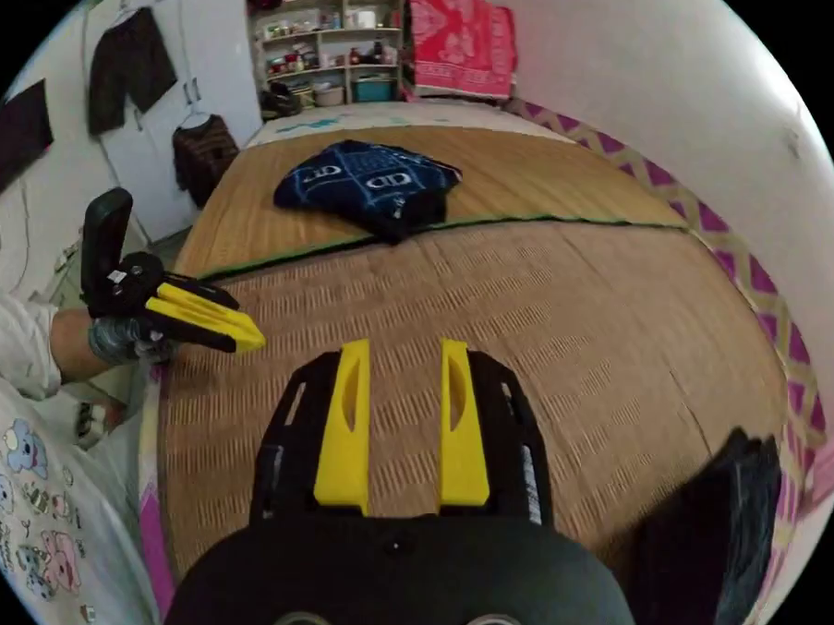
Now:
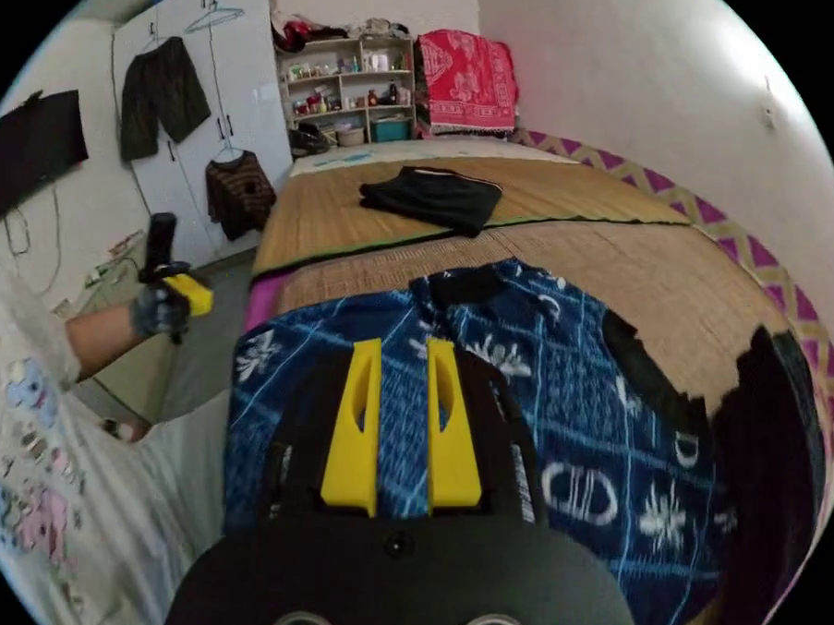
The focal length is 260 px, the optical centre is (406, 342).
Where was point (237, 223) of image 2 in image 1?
[204, 190]
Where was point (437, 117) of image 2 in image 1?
[423, 79]
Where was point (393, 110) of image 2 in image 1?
[377, 69]
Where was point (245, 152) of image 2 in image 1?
[212, 117]
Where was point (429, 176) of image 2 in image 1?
[372, 160]
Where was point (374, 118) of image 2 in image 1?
[355, 77]
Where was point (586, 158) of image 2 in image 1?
[583, 138]
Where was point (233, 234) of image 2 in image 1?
[201, 201]
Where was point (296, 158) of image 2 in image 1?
[265, 120]
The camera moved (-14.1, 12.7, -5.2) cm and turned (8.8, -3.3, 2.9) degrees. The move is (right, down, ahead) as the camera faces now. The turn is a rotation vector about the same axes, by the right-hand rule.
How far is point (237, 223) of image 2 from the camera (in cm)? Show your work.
Match in image 1: (204, 190)
Lens distortion: too large to triangulate
Depth ~ 185.2 cm
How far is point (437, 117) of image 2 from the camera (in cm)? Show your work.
Match in image 1: (423, 79)
Lens distortion: too large to triangulate
Depth ~ 181.9 cm
